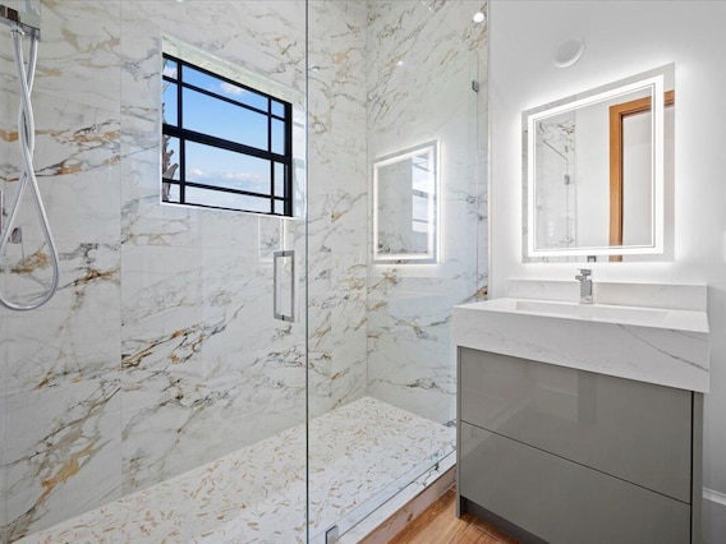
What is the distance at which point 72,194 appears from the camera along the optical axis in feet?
4.66

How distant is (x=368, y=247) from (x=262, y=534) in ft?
5.02

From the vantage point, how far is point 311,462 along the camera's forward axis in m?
1.75

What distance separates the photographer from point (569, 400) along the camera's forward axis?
3.67 ft

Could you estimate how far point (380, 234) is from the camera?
2.26 meters

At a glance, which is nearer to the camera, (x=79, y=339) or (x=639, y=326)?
(x=639, y=326)

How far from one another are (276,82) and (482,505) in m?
2.19

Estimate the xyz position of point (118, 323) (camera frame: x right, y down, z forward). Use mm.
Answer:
(-1002, 212, 1533)

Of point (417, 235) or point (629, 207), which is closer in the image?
point (629, 207)

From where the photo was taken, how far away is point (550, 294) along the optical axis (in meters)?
1.61

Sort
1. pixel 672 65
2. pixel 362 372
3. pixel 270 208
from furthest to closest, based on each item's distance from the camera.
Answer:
pixel 362 372, pixel 270 208, pixel 672 65

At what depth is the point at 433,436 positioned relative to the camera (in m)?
1.92

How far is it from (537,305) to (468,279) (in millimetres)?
436

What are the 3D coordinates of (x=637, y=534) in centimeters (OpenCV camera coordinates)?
(78, 75, 101)

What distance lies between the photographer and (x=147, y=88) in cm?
157

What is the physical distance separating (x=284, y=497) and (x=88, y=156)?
1.57 m

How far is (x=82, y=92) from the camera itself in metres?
1.44

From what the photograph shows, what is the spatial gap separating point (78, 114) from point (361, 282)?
61.5 inches

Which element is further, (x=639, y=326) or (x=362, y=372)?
(x=362, y=372)

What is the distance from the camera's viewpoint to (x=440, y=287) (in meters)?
2.02

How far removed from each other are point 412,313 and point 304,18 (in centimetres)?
182

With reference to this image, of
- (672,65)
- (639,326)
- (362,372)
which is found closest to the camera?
(639,326)

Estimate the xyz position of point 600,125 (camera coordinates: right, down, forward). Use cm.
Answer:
(100, -62, 150)
